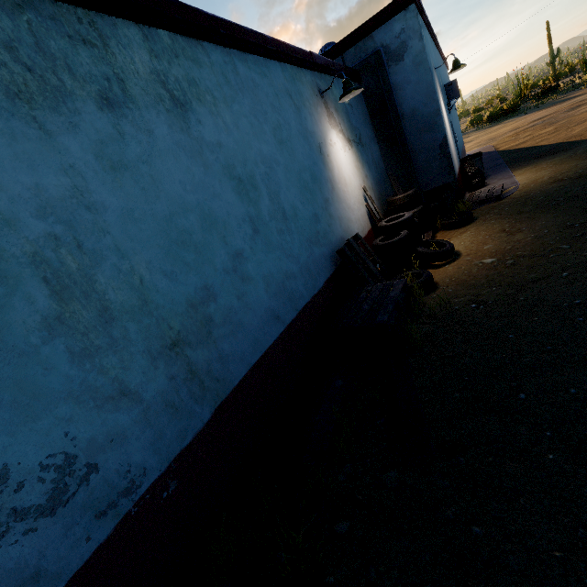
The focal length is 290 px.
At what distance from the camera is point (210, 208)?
2854 mm

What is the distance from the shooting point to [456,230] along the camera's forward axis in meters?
6.58

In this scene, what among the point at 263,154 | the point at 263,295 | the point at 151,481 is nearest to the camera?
the point at 151,481

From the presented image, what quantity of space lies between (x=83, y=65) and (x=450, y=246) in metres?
5.47

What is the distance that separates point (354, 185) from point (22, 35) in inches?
206

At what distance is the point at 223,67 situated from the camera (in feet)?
11.1

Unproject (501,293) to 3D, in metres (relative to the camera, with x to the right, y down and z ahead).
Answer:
(2.67, -0.01, 3.77)

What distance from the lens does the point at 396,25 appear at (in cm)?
684

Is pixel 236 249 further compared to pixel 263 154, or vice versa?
pixel 263 154

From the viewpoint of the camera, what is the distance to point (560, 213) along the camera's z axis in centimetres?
514

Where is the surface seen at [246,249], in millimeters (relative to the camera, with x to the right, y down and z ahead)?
(-508, -469, 3158)

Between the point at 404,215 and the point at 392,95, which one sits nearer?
the point at 404,215

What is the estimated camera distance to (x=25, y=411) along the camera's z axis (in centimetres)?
157

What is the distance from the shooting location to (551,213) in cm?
530

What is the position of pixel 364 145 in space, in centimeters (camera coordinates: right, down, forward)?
(173, -361, 715)

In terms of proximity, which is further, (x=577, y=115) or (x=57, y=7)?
(x=577, y=115)

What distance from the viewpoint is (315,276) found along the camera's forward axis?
421 cm

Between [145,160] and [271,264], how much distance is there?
1.61 metres

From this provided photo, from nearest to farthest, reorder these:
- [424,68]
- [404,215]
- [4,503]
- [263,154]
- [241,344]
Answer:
[4,503], [241,344], [263,154], [404,215], [424,68]

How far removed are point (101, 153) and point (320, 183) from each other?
3401 millimetres

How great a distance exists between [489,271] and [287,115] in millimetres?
3816

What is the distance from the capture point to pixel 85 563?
1.66m

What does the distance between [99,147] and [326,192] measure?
11.7 ft
